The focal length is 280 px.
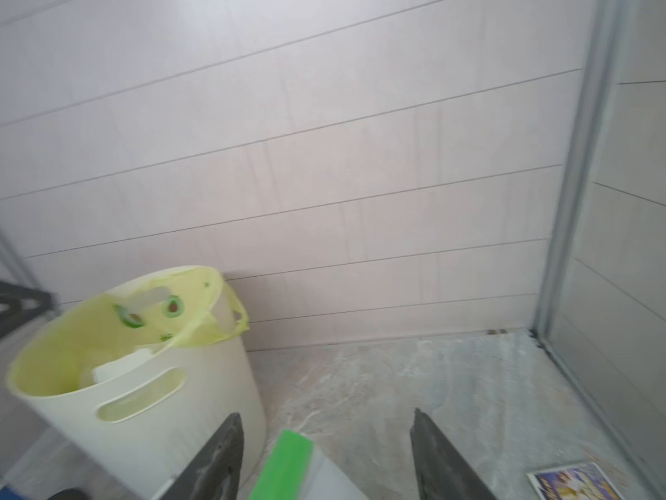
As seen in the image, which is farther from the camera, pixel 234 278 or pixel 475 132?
pixel 234 278

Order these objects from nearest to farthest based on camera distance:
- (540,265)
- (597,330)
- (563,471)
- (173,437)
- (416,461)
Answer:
(416,461) → (173,437) → (563,471) → (597,330) → (540,265)

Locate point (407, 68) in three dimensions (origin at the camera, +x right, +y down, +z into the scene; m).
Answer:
(0.120, -0.272, 0.472)

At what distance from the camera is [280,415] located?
1.792 ft

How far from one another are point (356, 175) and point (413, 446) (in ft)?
1.609

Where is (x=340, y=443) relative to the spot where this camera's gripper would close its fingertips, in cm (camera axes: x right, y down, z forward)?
(1.5, 26.3, 38.5)

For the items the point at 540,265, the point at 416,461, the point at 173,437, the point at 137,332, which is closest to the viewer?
the point at 416,461

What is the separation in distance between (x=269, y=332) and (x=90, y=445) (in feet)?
1.342

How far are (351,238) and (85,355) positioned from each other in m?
0.483

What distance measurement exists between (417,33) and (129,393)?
23.45 inches

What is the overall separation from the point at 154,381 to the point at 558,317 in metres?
0.667

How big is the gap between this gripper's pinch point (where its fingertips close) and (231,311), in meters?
0.345

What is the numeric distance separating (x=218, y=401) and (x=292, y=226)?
0.327 metres

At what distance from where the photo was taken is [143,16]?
45.2cm

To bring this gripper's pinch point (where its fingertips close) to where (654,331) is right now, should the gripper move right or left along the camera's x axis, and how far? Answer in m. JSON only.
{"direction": "right", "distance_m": 0.394}

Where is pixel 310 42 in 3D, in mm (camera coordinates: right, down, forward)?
(-37, -305, 459)

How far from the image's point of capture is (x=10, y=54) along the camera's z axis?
1.583 ft

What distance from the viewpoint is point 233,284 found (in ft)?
2.113

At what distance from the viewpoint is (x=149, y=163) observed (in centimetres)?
54.2

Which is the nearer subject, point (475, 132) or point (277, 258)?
point (475, 132)

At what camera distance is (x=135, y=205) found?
57.6 cm

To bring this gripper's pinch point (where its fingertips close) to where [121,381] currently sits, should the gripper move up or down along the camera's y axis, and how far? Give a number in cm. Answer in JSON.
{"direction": "down", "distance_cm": 7.2}

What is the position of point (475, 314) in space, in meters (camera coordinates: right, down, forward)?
(0.330, 0.141, 0.651)

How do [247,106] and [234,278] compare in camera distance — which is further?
[234,278]

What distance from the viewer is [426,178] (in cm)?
53.8

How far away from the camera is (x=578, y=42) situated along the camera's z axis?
428 millimetres

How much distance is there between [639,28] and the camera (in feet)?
1.147
